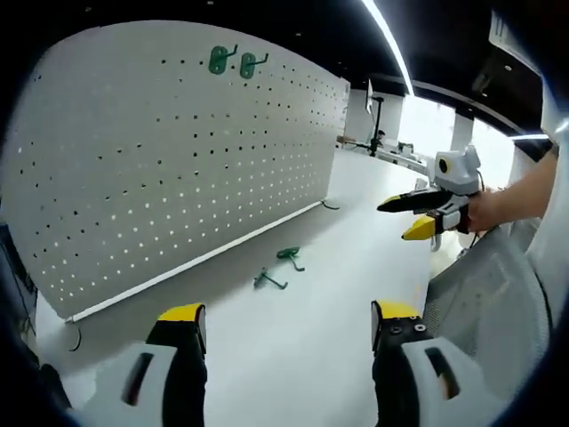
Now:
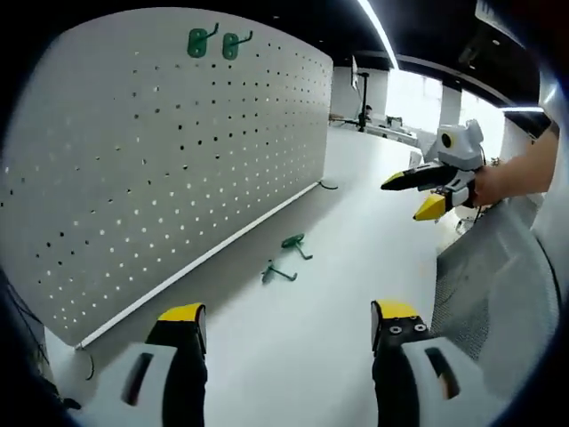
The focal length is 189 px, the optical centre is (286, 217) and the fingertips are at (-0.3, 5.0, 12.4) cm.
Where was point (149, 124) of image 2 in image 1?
[167, 129]
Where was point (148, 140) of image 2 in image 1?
[163, 143]
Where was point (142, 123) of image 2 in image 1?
[161, 127]
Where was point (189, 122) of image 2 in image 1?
[204, 132]
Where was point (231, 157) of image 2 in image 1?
[239, 169]
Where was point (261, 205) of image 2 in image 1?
[263, 217]
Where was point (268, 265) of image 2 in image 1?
[261, 272]
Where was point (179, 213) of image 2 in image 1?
[185, 213]
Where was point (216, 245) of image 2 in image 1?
[215, 248]
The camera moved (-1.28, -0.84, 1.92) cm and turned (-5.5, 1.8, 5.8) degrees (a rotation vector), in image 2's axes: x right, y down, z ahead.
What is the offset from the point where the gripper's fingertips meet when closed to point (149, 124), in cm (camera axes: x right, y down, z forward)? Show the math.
Match in image 1: (167, 129)
Lens distortion: too large to triangulate
Estimated depth ≈ 14.2 cm
Right of the camera ≈ -14.6 cm
Down from the camera ≈ -10.0 cm
Offset = (right, down, depth) − fingertips = (-14.6, -10.0, 14.2) − (-0.3, 5.0, 12.4) = (-14.3, -15.0, 1.8) cm
Between the fingers? no
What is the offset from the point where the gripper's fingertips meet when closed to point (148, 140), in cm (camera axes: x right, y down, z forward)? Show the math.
Match in image 1: (163, 143)
Lens distortion: too large to triangulate
Estimated depth ≈ 14.9 cm
Right of the camera ≈ -14.9 cm
Down from the camera ≈ -8.4 cm
Offset = (right, down, depth) − fingertips = (-14.9, -8.4, 14.9) − (-0.3, 5.0, 12.4) = (-14.6, -13.4, 2.5) cm
Between the fingers? no
